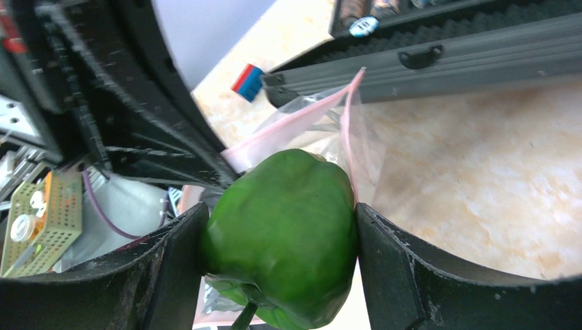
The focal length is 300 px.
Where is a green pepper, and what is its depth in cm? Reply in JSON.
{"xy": [277, 244], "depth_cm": 11.3}
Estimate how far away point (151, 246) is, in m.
0.088
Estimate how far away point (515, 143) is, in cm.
33.8
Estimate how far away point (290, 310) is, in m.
0.113
